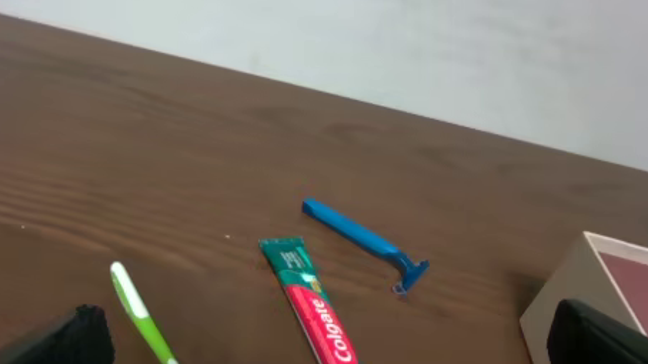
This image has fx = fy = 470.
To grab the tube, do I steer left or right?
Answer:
left
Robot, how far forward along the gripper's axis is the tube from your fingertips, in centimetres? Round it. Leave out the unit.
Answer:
20
